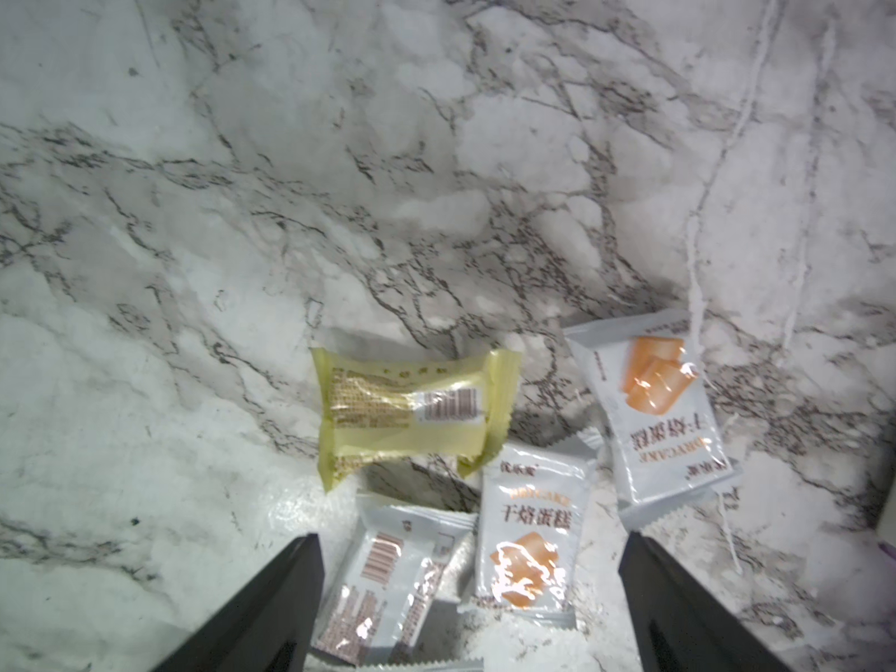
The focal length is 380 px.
If the end effector wanted to touch the packet at (400,409), how should it shift along each of its own axes?
(A) left: 2.6 centimeters, up: 0.0 centimeters, forward: 5.7 centimeters
(B) right: 2.6 centimeters, up: 0.0 centimeters, forward: 5.7 centimeters
A
In the wrist-mounted camera's picture, how far above or below the tool's aim does the marble at (214,185) appear?
(A) up: 7.3 centimeters
(B) down: 7.3 centimeters
A
The marble at (214,185) sits on which side of the fingers, left or right?
(A) right
(B) left
B
Give the along-axis distance from the fingertip plane to the marble at (214,185).
(A) 2.0 centimeters
(B) 3.4 centimeters
(C) 9.7 centimeters
(D) 5.7 centimeters
C
